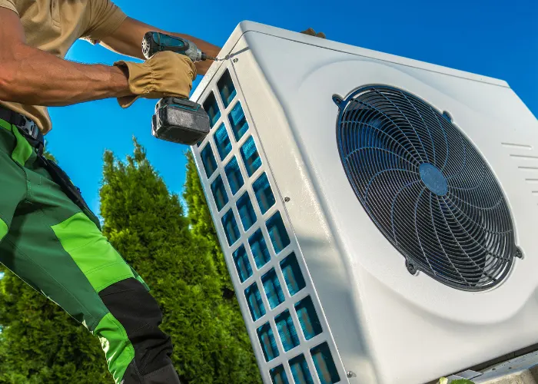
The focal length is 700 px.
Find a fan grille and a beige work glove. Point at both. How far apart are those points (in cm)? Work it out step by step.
Fan grille: pixel (425, 187), depth: about 165.0 cm
Beige work glove: pixel (158, 77), depth: about 133.1 cm
Gap in the image plane: about 61.9 cm
Depth gap = 165.0 - 133.1 = 31.9 cm
Straight-line distance = sqrt(gap in the image plane^2 + depth gap^2) = sqrt(61.9^2 + 31.9^2) = 69.6 cm
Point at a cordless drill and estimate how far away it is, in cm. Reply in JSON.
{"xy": [174, 107], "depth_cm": 133.5}
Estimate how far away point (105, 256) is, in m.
1.351
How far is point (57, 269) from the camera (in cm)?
132.6
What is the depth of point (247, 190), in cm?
159.5
